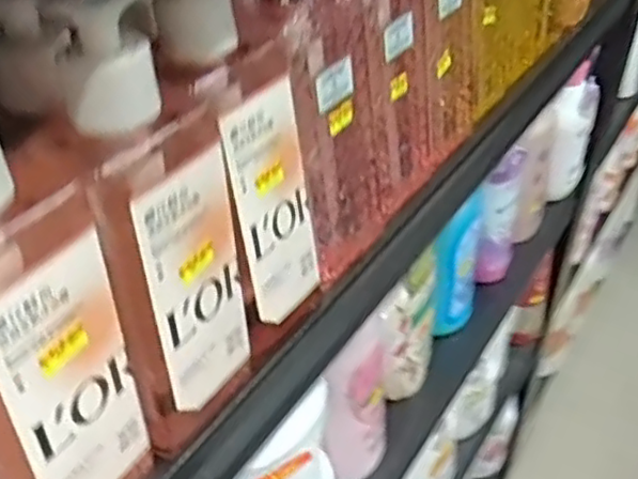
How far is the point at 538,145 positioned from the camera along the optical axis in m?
0.953

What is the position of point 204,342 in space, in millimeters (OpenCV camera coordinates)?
(-54, 49, 342)

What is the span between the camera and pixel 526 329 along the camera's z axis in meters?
1.284

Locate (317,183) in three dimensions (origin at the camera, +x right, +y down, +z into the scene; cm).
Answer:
(-0.1, -3.2, 41.3)

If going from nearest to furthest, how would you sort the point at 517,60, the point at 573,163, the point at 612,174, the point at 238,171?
the point at 238,171, the point at 517,60, the point at 573,163, the point at 612,174

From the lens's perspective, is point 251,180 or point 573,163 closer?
point 251,180

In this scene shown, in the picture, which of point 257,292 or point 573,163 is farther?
point 573,163

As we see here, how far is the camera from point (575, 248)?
1.399m

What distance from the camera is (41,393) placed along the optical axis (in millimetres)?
267

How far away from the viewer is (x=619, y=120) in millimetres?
1302

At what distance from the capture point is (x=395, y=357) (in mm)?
741

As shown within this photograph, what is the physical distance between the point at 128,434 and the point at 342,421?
357 millimetres

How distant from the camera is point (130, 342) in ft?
1.004

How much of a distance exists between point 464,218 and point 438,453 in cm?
40.4

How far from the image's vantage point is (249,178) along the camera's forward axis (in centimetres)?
35.1

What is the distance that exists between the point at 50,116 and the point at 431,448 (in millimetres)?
847

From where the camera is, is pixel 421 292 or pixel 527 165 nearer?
pixel 421 292

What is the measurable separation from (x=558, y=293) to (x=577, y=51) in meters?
0.618

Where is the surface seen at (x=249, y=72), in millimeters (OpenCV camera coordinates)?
(-34, -83, 352)

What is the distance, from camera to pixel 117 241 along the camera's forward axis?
27.3cm

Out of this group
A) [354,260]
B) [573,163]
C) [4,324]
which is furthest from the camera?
[573,163]

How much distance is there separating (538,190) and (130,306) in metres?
0.774

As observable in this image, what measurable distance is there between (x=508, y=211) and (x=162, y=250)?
2.171ft
